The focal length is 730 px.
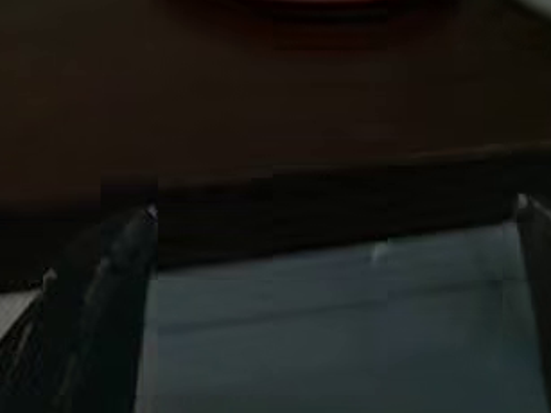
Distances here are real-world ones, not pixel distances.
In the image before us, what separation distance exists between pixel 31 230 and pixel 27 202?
13 mm

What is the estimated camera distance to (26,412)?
7.1 cm

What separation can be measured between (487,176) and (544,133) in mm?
30

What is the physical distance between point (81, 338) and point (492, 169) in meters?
0.25

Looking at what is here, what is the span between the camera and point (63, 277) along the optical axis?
0.285 feet

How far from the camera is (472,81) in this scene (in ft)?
1.08

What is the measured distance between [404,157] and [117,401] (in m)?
0.22

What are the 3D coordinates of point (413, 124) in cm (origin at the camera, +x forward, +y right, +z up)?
(30.4, 5.7, 3.4)

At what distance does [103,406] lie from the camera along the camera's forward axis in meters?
0.08

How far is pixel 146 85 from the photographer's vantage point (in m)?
0.32

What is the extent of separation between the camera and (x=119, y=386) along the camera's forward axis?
0.293ft

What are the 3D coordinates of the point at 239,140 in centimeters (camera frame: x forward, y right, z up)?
(29.5, -1.4, 2.6)

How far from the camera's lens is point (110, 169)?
0.28 metres

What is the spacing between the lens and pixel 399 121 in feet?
1.00

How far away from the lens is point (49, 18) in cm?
35.7

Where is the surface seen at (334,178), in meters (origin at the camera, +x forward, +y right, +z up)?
(0.289, 0.023, 0.011)
